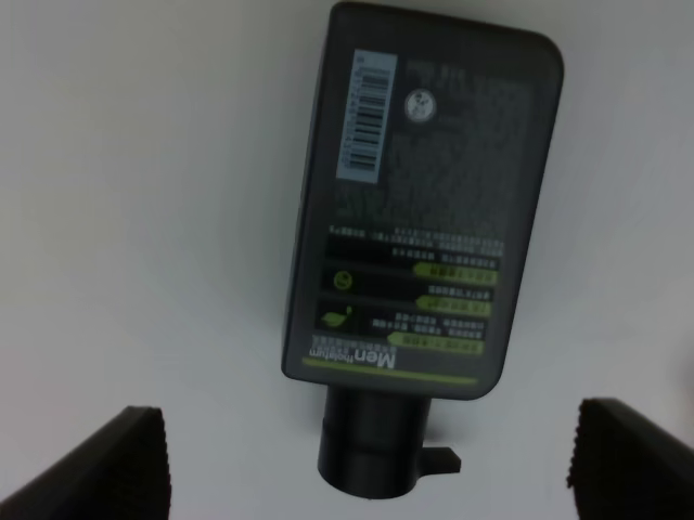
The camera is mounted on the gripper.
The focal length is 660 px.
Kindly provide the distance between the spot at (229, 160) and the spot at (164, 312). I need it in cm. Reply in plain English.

The vector from the spot at (229, 160) to the spot at (164, 312) has a length of 5.3 centimetres.

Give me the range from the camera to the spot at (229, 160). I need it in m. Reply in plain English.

The distance from the camera to the spot at (229, 160) is 0.203 metres.

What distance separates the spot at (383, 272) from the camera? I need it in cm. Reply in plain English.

The estimated depth of the spot at (383, 272) from the camera is 17.8 centimetres.

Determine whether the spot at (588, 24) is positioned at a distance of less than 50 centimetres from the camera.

Yes

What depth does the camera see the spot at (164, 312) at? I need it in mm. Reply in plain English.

The spot at (164, 312) lies at roughly 212 millimetres from the camera.

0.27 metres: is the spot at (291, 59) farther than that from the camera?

No

